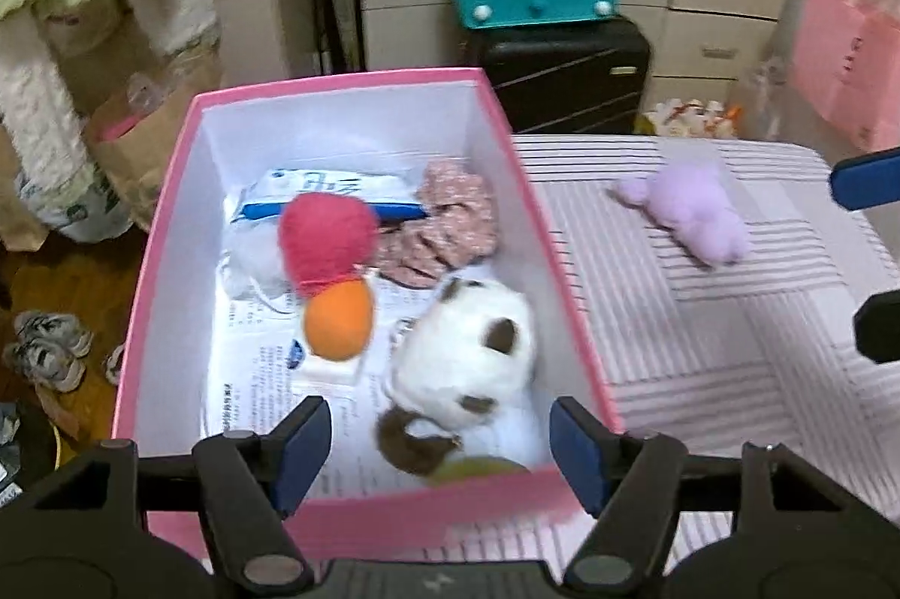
From this photo, how wide is the white plush @ (442, 360)? No need to be exact.
Answer: 67 millimeters.
need distance the white plush @ (442, 360) to the pink box @ (380, 120)
No need to be exact.
Answer: 199 millimeters.
What's the camera's distance to the pink box @ (380, 120)? No need to be exact.
Answer: 395 millimeters.
How far into the scene is the white plush @ (442, 360), counting from the camera? No need to be exact.
Answer: 279 millimeters.
